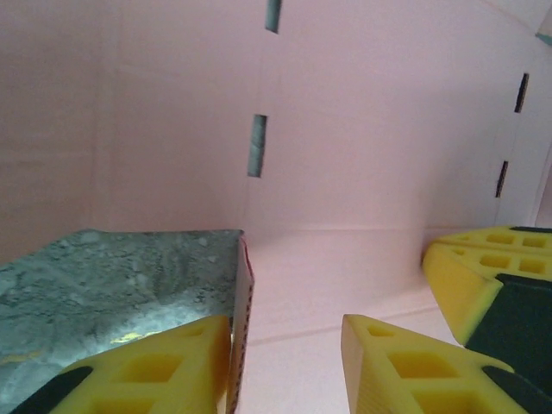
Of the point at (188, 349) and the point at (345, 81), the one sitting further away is the point at (345, 81).
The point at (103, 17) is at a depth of 0.085 metres.
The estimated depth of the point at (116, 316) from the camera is 0.098 metres.
